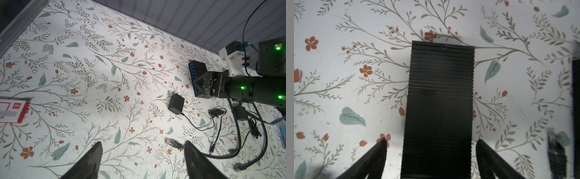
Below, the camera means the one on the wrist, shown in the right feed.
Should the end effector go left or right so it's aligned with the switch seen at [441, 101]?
right
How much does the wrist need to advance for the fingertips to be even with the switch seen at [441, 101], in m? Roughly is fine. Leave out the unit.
0.03
